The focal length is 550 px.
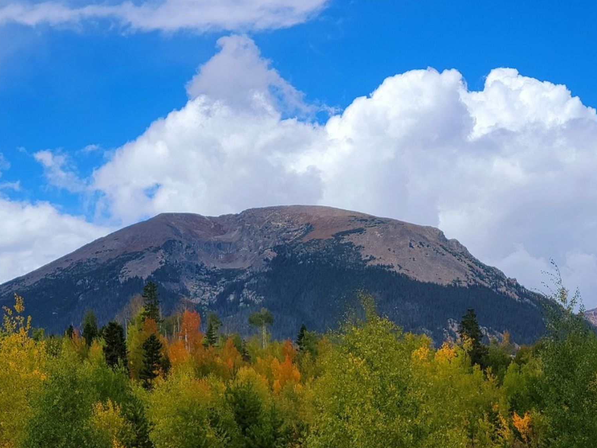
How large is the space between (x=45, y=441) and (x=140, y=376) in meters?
50.3

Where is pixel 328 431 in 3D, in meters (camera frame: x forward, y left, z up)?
(18.71, -1.03, -7.21)

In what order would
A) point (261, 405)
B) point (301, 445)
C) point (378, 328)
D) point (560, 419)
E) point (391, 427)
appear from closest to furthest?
1. point (391, 427)
2. point (378, 328)
3. point (301, 445)
4. point (560, 419)
5. point (261, 405)

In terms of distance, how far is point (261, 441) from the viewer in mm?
36786

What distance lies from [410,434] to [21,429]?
29.8m

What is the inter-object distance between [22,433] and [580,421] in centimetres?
3616

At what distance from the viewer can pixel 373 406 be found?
18620 millimetres

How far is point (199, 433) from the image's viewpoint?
45.0 meters

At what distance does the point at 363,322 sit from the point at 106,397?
38.1 m

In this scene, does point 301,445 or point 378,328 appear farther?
point 301,445

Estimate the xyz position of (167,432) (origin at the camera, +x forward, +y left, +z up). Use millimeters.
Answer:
(46096, 11302, -17959)

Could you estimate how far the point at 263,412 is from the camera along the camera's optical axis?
48.7 m

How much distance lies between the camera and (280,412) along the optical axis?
61147 millimetres

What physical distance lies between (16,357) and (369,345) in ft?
101

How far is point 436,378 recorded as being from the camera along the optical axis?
157 ft

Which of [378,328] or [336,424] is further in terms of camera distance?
[378,328]

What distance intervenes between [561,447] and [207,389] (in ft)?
134

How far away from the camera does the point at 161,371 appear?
7700 centimetres

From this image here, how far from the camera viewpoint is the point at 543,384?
135 ft

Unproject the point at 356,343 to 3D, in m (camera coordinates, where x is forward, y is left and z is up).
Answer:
(22.33, -2.37, -4.92)

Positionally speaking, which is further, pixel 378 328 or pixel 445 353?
pixel 445 353

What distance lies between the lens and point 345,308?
44134mm

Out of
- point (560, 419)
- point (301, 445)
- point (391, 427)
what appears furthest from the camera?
point (560, 419)
